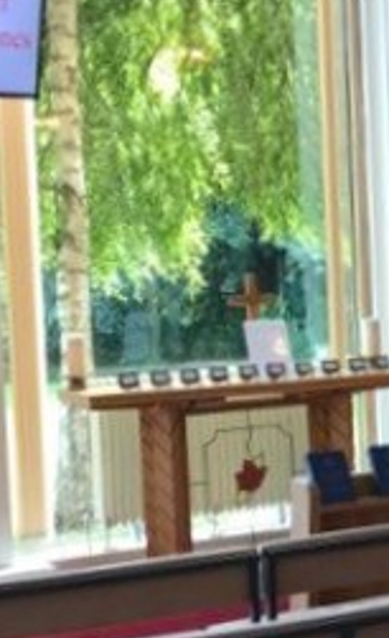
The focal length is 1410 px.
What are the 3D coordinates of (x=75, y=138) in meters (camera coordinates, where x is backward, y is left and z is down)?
(-6.50, 0.55, -0.82)

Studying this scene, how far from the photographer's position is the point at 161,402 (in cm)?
546

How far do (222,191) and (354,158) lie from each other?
0.74 meters

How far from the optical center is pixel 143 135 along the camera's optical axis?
6.70 meters

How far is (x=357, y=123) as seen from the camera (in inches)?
281

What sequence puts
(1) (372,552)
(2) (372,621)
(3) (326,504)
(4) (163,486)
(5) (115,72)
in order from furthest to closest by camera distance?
1. (5) (115,72)
2. (4) (163,486)
3. (3) (326,504)
4. (1) (372,552)
5. (2) (372,621)

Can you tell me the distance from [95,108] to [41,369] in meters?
1.25

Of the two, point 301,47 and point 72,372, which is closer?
point 72,372

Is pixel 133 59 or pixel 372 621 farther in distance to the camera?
pixel 133 59

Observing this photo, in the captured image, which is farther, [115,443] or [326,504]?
[115,443]

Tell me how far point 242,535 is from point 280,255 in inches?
56.1

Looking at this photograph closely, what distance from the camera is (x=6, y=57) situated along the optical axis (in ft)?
18.1

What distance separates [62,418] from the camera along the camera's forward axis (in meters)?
6.48

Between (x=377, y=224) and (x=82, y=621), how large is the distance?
14.3 feet

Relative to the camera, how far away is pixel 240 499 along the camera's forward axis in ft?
22.0

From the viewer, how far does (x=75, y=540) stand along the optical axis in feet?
21.0

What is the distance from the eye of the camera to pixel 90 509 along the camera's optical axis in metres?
6.48

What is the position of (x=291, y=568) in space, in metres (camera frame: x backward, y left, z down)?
(-3.29, -0.23, 0.59)

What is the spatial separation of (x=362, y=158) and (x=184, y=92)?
994mm

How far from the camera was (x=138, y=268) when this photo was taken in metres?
6.68

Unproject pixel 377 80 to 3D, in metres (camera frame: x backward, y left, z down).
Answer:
(-7.11, -0.92, -1.19)

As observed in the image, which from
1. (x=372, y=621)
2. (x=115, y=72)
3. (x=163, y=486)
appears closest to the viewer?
(x=372, y=621)

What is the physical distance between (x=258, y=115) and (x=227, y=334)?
3.59ft
